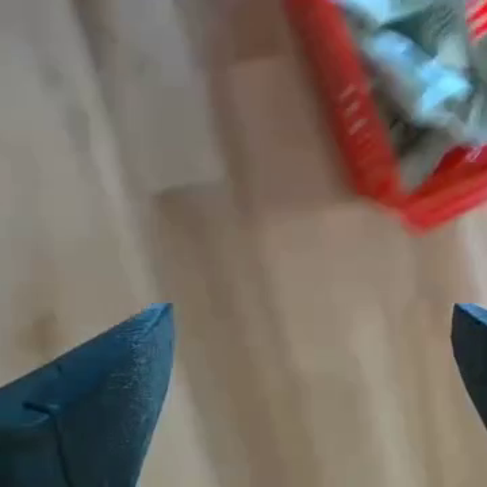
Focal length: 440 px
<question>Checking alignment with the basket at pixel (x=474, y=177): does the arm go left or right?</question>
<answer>right</answer>
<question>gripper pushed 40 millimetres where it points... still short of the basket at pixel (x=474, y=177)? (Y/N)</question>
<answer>Y.</answer>
